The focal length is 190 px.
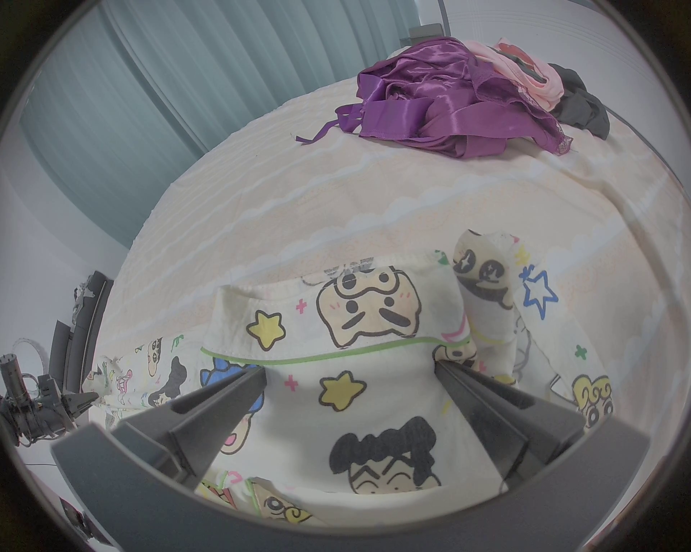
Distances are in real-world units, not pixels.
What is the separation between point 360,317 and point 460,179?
4.93 inches

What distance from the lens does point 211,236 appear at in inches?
7.81

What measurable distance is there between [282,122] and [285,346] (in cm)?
57.3

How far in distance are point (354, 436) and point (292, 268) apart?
0.103m

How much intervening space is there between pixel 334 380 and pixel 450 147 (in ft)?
0.611

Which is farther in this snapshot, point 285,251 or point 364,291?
point 285,251

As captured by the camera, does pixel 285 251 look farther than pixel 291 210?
No

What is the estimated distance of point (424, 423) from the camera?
0.212ft

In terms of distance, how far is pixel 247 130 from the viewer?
0.601m

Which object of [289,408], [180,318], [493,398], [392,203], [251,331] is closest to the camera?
[493,398]

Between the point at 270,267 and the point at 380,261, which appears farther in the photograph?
the point at 270,267

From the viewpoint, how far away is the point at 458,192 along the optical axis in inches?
4.38

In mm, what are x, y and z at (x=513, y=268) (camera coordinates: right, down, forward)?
(89, -4, 78)

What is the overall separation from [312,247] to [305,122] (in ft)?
1.186

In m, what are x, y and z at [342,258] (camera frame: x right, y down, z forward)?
(-0.002, -0.011, 0.116)

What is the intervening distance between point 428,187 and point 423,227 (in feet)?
0.128

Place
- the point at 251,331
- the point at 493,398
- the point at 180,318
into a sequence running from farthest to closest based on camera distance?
the point at 180,318, the point at 251,331, the point at 493,398

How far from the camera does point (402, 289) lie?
90mm

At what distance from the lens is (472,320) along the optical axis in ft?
0.255

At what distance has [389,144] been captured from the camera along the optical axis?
0.539 feet

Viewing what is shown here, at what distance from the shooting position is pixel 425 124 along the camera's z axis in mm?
120

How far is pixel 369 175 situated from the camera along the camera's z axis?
0.486 ft

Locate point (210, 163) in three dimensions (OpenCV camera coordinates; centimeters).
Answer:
(-48.2, -40.4, 51.2)
